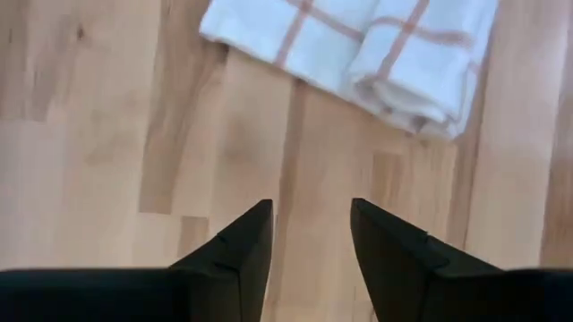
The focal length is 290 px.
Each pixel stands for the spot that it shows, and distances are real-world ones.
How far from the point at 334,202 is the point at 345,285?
61 mm

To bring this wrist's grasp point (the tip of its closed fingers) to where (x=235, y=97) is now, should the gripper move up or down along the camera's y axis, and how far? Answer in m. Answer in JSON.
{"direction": "up", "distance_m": 0.064}

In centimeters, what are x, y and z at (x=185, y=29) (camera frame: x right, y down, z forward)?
(-6.8, -8.9, 18.9)

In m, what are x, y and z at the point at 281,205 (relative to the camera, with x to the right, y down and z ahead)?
(-0.005, 0.029, 0.200)

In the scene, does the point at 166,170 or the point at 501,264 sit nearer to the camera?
the point at 166,170

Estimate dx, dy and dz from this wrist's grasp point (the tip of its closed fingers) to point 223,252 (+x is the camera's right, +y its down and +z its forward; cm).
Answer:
(-2.5, 0.1, -4.5)

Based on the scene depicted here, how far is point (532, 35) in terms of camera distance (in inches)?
9.14

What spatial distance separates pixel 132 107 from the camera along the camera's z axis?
0.18 m

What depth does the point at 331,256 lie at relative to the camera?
8.13 inches

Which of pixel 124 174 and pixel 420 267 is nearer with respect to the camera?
pixel 420 267

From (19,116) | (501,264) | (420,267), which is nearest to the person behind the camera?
(420,267)

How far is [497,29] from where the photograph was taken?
227 millimetres

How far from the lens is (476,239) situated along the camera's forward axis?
0.740ft

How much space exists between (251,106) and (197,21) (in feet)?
0.22

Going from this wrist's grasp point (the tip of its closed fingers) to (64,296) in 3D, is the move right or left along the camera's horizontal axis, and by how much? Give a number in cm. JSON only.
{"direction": "left", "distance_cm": 3.8}

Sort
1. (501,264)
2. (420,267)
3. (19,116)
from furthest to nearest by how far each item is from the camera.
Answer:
(501,264), (19,116), (420,267)

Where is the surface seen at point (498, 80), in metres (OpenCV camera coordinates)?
(0.166, -0.066, 0.227)

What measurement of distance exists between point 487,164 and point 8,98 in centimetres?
33.2

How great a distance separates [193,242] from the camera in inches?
7.54

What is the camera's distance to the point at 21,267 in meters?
0.18

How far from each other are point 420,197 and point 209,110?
0.541 feet

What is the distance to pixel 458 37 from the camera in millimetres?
195

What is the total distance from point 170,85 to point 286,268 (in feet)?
0.48

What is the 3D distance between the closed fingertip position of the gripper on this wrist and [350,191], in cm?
10.4

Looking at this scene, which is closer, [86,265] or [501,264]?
[86,265]

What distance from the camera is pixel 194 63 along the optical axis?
19.0 centimetres

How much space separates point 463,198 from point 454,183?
1.4cm
